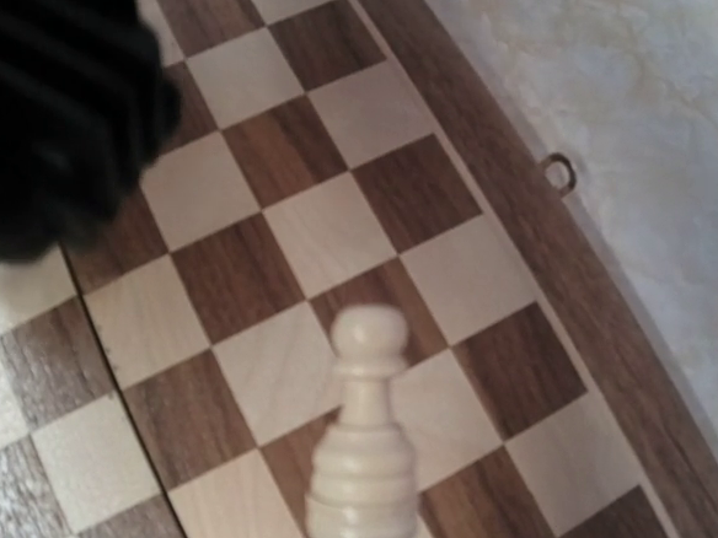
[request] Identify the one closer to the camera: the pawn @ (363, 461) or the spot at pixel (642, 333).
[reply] The pawn @ (363, 461).
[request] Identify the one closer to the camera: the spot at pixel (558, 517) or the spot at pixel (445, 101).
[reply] The spot at pixel (558, 517).
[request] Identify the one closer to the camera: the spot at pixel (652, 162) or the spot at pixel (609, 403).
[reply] The spot at pixel (609, 403).
